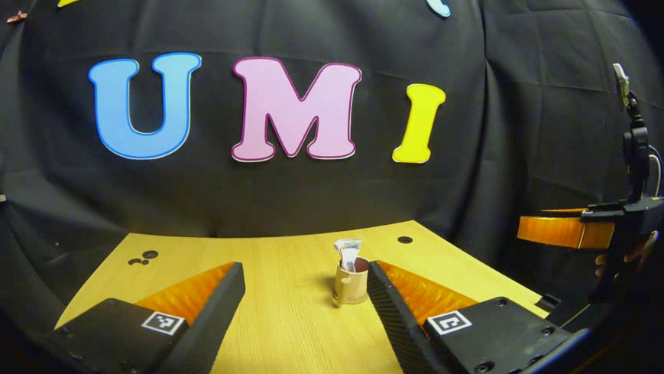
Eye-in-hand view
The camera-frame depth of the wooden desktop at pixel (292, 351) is 36.6 centimetres.
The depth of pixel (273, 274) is 62.1 centimetres.
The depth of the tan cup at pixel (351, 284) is 51.4 centimetres.
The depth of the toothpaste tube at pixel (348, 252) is 53.7 centimetres.
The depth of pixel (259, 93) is 56.8 centimetres.
